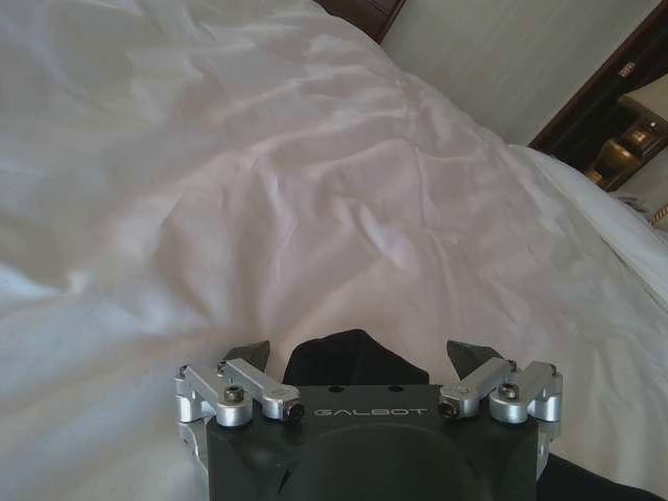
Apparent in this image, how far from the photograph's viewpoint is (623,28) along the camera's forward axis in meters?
2.937

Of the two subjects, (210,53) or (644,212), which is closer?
(210,53)

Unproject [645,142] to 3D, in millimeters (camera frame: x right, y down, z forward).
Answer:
(1611, -597, 2123)

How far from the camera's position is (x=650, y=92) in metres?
2.002

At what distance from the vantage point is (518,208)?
72.1 cm

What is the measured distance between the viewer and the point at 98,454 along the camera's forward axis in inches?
5.07

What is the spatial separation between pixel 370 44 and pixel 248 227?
1.128 meters

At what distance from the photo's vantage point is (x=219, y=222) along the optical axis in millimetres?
236

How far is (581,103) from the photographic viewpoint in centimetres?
312.4

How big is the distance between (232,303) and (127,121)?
0.155 m

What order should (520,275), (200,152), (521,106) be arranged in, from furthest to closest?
1. (521,106)
2. (520,275)
3. (200,152)

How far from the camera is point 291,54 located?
2.050 feet

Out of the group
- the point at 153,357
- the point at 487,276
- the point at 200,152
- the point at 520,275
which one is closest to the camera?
the point at 153,357

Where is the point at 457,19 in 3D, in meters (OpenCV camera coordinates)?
(0.882, -1.722, 2.953)

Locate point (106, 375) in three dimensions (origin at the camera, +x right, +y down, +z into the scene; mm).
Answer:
(-82, 42, 147)

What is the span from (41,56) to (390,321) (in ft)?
0.874

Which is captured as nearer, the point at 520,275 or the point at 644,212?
the point at 520,275

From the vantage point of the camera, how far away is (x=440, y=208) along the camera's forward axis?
47.9cm

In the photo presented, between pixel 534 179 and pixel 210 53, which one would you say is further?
pixel 534 179

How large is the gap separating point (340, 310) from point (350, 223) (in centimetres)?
9.8

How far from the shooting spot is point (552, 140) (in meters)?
3.292

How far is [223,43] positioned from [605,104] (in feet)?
11.536

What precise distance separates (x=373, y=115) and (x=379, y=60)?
0.546 m
